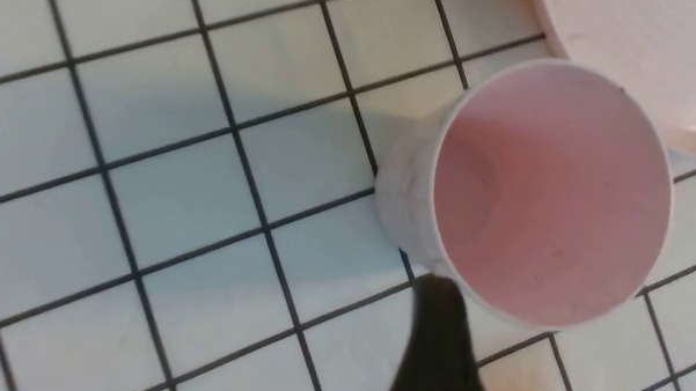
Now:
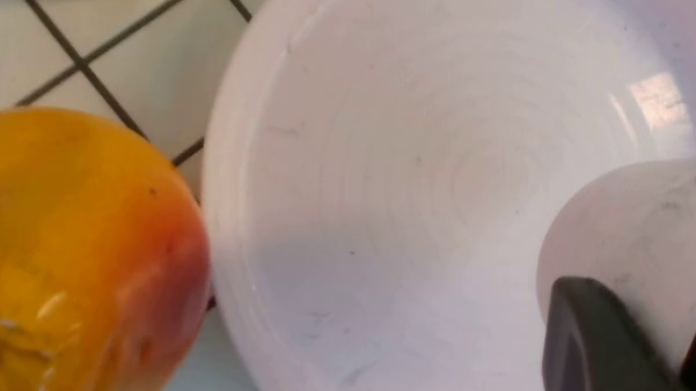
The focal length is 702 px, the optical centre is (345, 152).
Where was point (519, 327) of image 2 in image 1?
[671, 75]
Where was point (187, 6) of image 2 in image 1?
out of view
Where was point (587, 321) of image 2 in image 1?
on the gripper
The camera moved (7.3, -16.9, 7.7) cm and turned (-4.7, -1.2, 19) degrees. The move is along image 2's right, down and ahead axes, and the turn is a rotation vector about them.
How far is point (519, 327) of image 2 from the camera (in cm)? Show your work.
In image 1: (671, 75)
Lens distortion: small
With the camera's turn undone = (671, 75) rotated by (4.7, 1.2, -19) degrees = (641, -92)
Parallax in y = -92 - 327 = -419 px
Pixels from centre = -92 - 152 = -244 px
Depth = (focal length * move down - pixels from centre * move ahead) / parallax = (702 * (-16.9) - (-244) * 7.7) / (-419) = (-11863.8 - (-1878.8)) / (-419) = -9985 / (-419) = 23.8 cm
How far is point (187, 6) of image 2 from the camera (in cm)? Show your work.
In image 1: out of view, so can't triangulate
Depth: about 23.3 cm
